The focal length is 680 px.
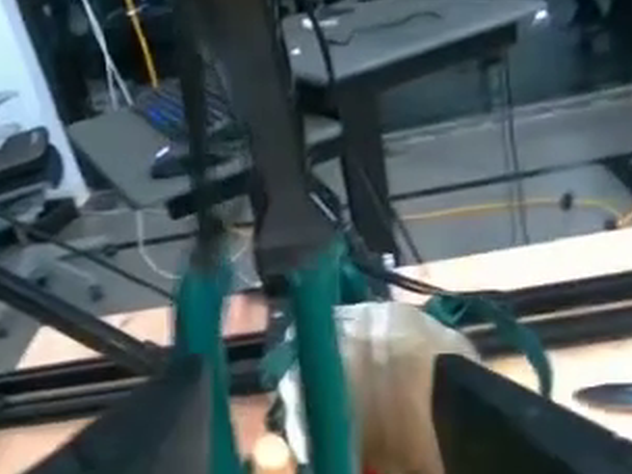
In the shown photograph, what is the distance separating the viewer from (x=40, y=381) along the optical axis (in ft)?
2.19

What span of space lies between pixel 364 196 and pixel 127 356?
568mm

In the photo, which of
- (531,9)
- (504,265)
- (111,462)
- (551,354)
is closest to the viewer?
(111,462)

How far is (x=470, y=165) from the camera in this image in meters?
3.16

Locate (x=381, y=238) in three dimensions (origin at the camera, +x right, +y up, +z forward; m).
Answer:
(0.097, -0.002, 1.027)

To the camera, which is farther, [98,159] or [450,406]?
[98,159]

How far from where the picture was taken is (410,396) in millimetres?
433

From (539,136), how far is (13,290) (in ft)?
10.04

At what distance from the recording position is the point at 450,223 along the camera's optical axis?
106.04 inches

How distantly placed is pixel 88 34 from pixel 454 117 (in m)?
1.93

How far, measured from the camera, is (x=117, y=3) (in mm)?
3187

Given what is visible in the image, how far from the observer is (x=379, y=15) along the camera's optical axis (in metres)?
1.36

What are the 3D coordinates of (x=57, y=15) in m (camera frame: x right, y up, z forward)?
(-1.282, 1.093, 3.263)

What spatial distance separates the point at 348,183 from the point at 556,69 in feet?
9.48

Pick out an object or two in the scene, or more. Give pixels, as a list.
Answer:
- green-handled pruning shears (319,418)

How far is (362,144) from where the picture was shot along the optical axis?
3.624 feet

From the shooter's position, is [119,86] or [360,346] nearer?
[360,346]

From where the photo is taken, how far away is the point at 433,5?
4.413 feet
